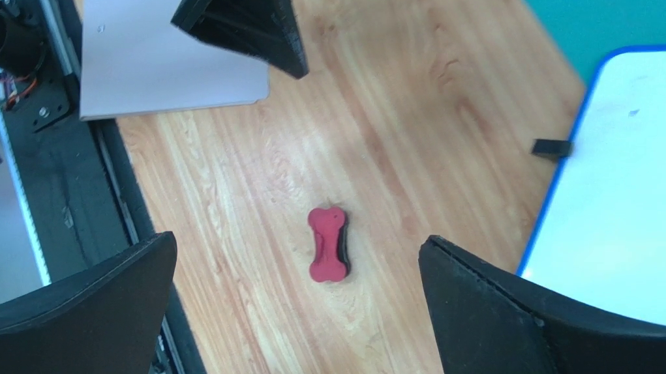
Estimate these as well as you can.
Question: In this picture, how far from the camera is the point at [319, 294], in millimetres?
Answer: about 434 mm

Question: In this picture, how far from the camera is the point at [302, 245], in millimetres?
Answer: about 442 mm

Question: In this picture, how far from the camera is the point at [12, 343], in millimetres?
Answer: about 61 mm

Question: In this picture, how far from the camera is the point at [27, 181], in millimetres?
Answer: about 509 mm

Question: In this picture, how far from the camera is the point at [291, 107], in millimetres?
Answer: about 460 mm

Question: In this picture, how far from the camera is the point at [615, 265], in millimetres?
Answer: about 350 mm

